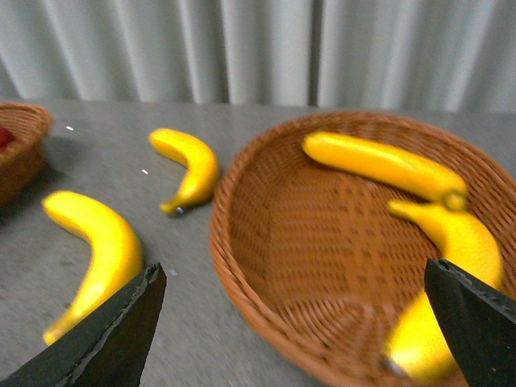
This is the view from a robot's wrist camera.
Where is the banana at (117, 261) relative to the brown woven wicker basket at (321, 270) in the image, left or right?
A: right B: left
-> B
Can you tell me whether moving the gripper 80 millimeters forward would bring its fingertips beyond the brown woven wicker basket at (321, 270)?
A: Yes B: No
-> B
Gripper should approach the brown woven wicker basket at (321, 270). Up or down in the image?
A: down B: up
-> A
